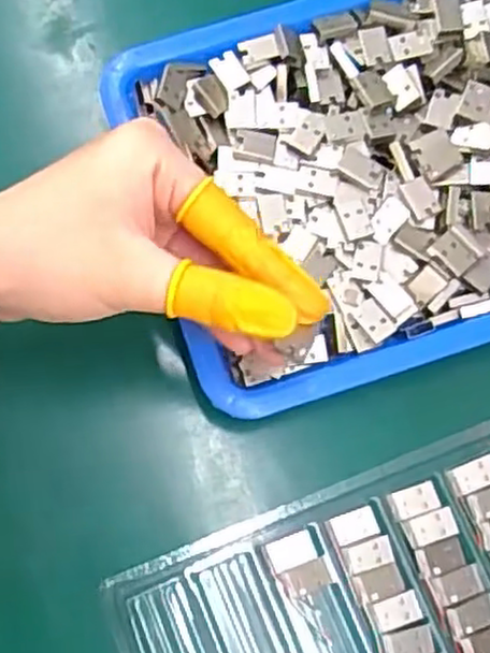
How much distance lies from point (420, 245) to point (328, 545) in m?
0.133

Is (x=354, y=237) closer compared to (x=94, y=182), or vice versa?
(x=94, y=182)

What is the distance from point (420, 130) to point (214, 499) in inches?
7.33

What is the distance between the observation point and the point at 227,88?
13.88 inches

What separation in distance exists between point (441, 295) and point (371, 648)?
0.486 ft

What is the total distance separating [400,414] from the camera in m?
0.344

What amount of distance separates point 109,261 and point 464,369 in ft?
0.593

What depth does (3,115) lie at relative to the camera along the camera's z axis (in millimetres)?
365

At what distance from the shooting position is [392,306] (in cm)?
33.6

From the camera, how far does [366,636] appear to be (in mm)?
306

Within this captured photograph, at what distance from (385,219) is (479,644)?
0.179 metres

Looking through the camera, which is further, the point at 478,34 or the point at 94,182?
the point at 478,34

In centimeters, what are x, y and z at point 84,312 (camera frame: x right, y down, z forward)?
(-5.5, -0.4, 26.0)

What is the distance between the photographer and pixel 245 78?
35.5 centimetres

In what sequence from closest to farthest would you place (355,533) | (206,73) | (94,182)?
(94,182), (355,533), (206,73)

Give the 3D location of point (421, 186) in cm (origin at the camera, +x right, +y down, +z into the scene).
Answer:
(7.5, -5.9, 34.4)

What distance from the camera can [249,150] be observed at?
0.345 meters

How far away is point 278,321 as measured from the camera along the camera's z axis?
24.8 centimetres

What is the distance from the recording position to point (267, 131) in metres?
0.346

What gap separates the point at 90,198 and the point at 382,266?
0.462ft

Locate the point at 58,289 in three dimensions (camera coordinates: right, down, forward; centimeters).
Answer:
(-6.3, -1.2, 25.4)

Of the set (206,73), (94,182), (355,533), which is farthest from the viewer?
(206,73)
